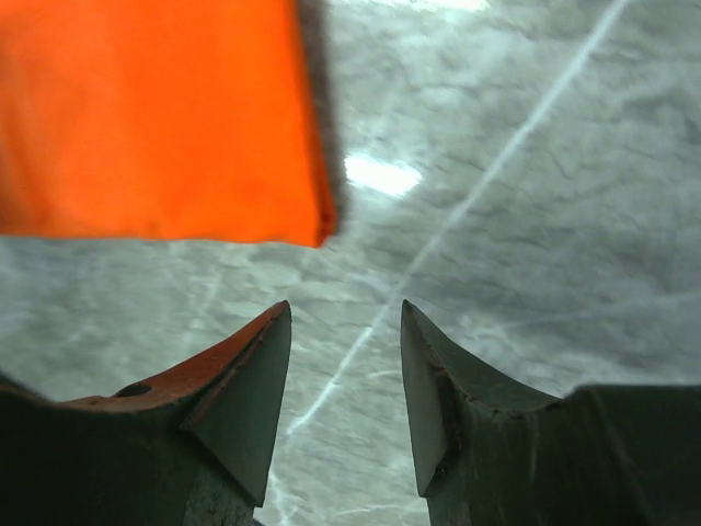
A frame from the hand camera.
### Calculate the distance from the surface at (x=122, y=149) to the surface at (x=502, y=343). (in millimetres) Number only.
179

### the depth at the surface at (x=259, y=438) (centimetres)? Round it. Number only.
11

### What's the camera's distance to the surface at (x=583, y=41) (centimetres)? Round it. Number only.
12

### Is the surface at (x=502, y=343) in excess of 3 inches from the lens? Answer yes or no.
yes

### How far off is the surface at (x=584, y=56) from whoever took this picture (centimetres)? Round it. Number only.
12

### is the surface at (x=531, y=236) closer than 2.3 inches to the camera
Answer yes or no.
no

